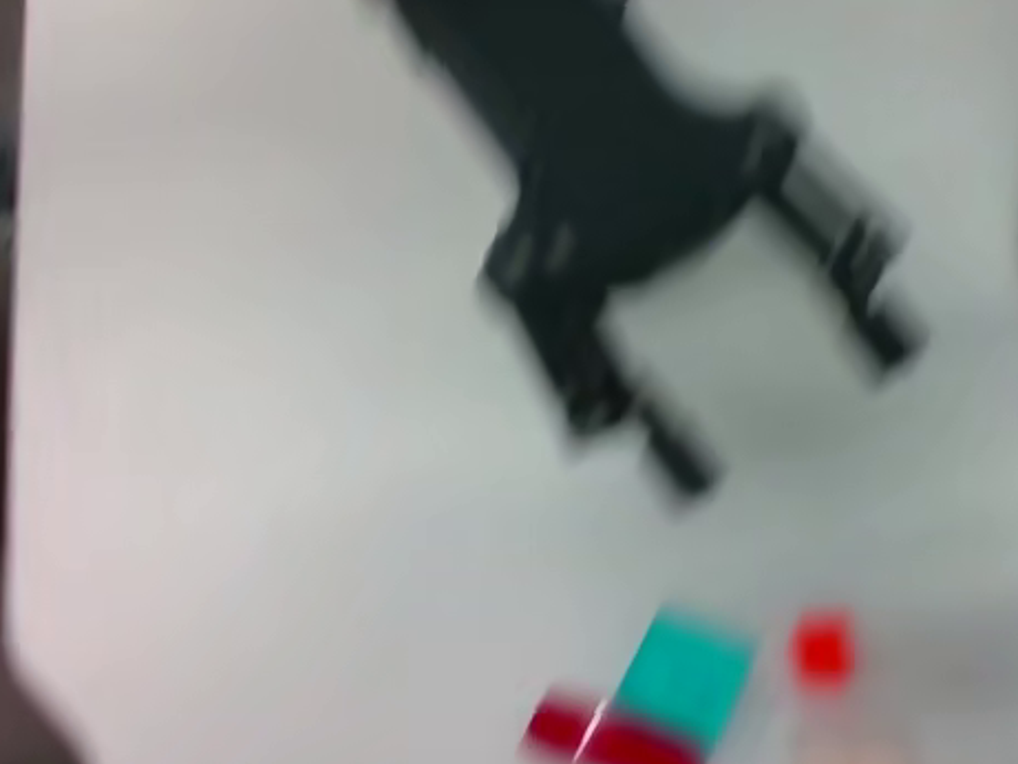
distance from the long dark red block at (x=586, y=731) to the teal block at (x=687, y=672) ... 3.3 cm
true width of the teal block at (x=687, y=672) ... 3.1 cm
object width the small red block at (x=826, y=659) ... 1.8 cm
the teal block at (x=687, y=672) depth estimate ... 38.4 cm
